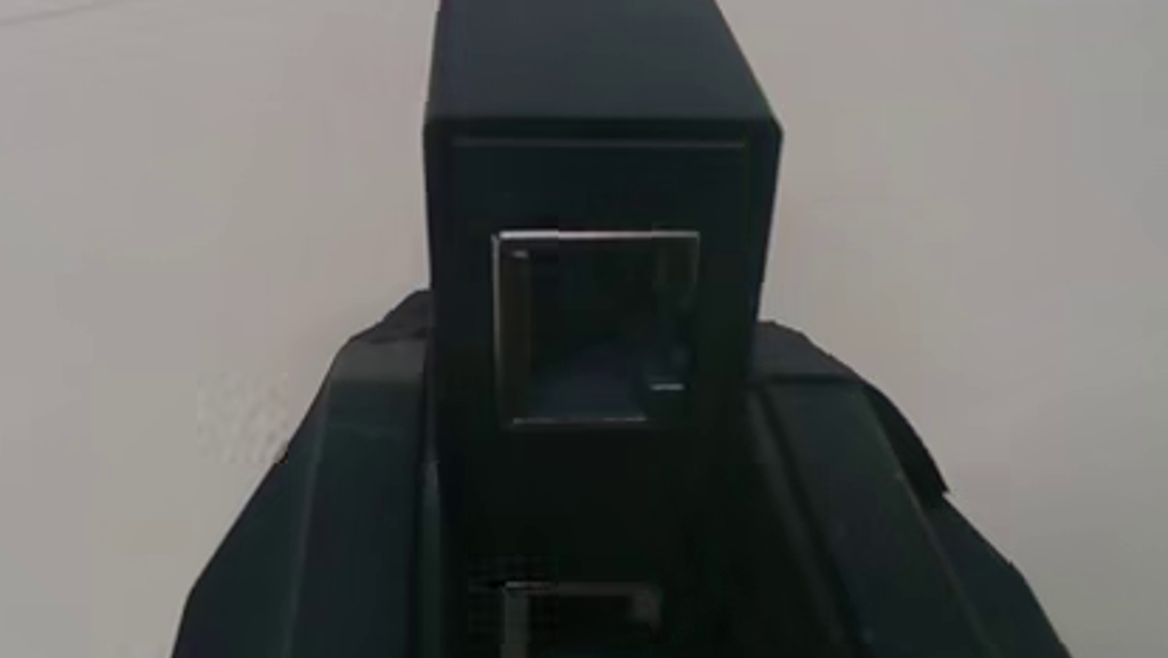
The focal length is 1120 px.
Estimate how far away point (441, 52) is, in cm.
7.5
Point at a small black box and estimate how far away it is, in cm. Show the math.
Position in the image: (602, 139)
Edges: (435, 331), (751, 331)
Apparent span = 751 - 435 = 316 px
True span: about 2.0 cm
Distance from the camera = focal length * true span / apparent span = 1120 * 2.0 / 316 = 7.1 cm
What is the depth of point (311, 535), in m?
0.063
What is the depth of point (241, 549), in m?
0.065
